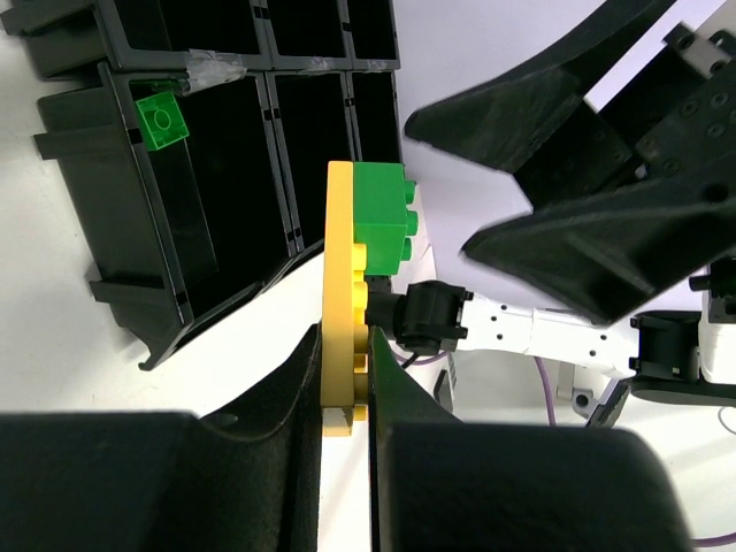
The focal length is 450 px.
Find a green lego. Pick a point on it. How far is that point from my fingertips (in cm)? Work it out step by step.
Where the fingertips would meet: pixel (348, 332), depth ≈ 14.9 cm
Green lego: pixel (384, 224), depth ≈ 15.6 cm
Ahead = object depth - fingertip depth = 15.6 - 14.9 = 0.7 cm
Right of the fingertips ≈ 1.2 cm
Down from the fingertips ≈ -3.6 cm
Distance = √(ahead² + right² + down²) = √(0.7² + 1.2² + (-3.6)²) = 3.9 cm
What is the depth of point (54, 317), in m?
0.267
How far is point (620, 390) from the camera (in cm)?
70.1
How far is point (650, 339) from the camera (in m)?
0.477
